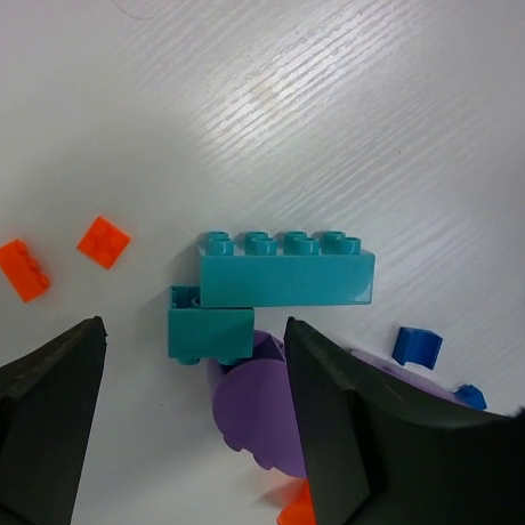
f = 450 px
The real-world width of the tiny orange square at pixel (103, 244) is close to 1.6cm.
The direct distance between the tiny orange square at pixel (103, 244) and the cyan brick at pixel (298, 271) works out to 7.9cm.
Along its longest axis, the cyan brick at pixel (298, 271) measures 6.3cm.
